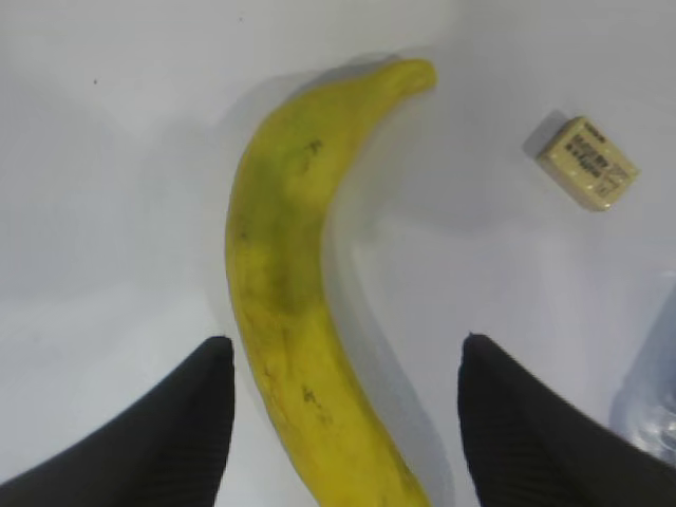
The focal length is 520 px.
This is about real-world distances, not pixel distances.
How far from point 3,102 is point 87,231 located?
0.173ft

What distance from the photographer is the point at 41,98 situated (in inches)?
7.25

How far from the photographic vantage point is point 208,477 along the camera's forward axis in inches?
3.95

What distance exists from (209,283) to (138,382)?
0.044 metres

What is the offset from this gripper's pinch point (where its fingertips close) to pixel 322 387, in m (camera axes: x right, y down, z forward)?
(-0.007, 0.016, 0.043)

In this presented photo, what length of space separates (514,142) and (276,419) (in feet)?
0.431

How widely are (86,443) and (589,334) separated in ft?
0.604

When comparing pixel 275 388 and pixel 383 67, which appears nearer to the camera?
pixel 275 388

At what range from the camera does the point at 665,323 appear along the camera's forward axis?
20.5cm

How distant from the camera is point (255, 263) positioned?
0.518ft

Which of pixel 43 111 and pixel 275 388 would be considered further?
pixel 43 111

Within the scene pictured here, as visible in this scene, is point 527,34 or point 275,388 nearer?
point 275,388

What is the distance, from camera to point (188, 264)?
0.623ft

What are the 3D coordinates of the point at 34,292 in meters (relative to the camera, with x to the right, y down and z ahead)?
(-0.108, 0.020, 0.186)

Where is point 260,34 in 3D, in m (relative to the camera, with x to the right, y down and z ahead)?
(-0.028, -0.073, 0.189)

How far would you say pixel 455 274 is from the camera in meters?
0.198

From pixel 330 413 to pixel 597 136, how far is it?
135 mm

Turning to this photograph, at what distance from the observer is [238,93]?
0.189 metres

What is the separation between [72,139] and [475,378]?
158 millimetres

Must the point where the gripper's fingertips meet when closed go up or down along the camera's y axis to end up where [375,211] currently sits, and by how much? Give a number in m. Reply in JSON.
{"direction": "up", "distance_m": 0.041}

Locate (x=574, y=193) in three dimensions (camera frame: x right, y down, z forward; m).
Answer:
(0.089, -0.016, 0.196)

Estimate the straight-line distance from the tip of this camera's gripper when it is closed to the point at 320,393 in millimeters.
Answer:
47

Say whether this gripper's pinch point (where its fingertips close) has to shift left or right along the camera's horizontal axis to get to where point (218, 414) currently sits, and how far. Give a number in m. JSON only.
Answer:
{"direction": "left", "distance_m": 0.026}

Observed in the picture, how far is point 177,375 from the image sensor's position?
0.319 ft

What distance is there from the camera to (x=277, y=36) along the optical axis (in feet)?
0.621
